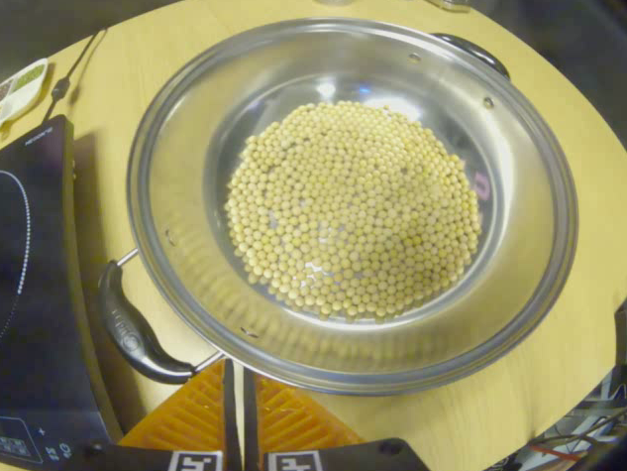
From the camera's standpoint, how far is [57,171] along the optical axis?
189 mm

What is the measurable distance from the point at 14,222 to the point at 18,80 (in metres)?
0.397

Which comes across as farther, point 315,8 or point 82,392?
point 315,8

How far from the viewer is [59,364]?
0.446ft

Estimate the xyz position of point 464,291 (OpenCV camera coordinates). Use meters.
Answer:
(0.111, 0.044, 0.209)

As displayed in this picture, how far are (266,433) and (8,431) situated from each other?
22.0 centimetres

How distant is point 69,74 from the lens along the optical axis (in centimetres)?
28.1

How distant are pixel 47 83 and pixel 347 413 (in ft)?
1.966

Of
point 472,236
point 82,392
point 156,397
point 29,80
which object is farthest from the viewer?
point 29,80

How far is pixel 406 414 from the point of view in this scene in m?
0.191

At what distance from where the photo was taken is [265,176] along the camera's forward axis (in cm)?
23.4

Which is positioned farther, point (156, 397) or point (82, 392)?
point (156, 397)

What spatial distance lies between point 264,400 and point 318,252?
0.128 meters

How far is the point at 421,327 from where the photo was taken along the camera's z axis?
194 millimetres

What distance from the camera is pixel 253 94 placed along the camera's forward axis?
22.9 centimetres

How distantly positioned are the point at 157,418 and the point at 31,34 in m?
0.639

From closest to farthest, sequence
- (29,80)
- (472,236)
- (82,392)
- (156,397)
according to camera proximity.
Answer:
(82,392) → (156,397) → (472,236) → (29,80)

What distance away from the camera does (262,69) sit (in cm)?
21.7

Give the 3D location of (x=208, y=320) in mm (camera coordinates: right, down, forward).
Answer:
(-47, 45, 137)

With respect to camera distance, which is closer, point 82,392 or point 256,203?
point 82,392

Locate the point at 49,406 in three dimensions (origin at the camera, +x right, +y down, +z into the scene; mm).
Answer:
(-160, 131, 123)

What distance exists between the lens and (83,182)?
24.3cm

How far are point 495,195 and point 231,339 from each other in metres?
0.229
